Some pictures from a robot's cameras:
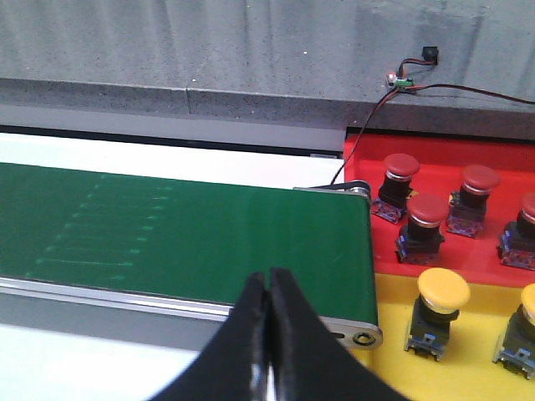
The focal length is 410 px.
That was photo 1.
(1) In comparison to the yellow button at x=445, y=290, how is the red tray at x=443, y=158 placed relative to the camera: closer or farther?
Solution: farther
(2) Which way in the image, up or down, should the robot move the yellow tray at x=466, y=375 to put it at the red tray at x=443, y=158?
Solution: up
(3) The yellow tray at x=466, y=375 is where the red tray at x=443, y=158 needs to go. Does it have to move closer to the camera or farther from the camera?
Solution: closer
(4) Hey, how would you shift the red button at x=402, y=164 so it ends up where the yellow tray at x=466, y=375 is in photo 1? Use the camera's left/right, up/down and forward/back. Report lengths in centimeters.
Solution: 1.7 to the right; 17.9 down; 10.5 back
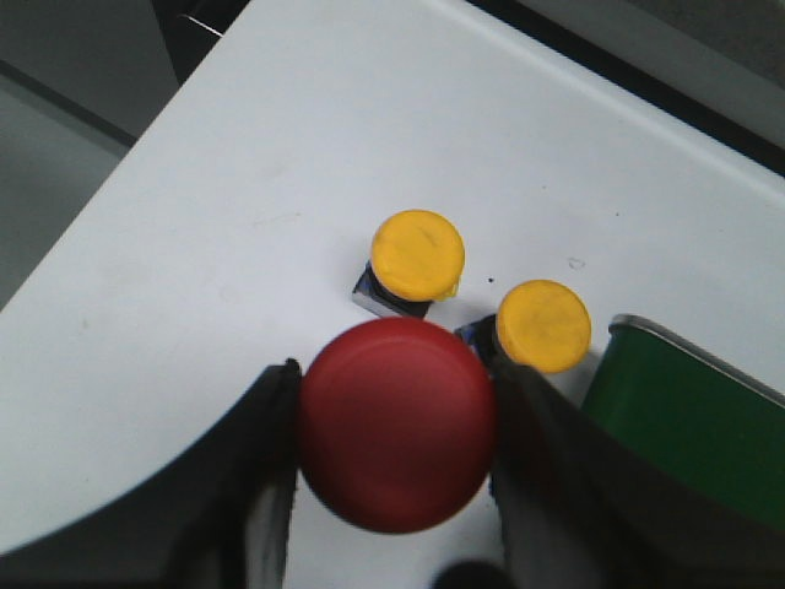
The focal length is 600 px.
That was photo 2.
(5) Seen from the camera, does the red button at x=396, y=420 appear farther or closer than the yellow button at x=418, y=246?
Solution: closer
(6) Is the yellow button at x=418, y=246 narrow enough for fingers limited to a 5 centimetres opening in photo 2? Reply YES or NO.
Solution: YES
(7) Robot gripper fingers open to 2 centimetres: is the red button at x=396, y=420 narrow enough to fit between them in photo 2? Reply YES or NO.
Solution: NO
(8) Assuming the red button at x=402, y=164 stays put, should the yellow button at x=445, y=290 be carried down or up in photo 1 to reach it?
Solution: up
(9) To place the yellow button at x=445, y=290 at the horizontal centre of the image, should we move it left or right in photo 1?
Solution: left
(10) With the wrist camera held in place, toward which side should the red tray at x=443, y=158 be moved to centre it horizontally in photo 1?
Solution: left
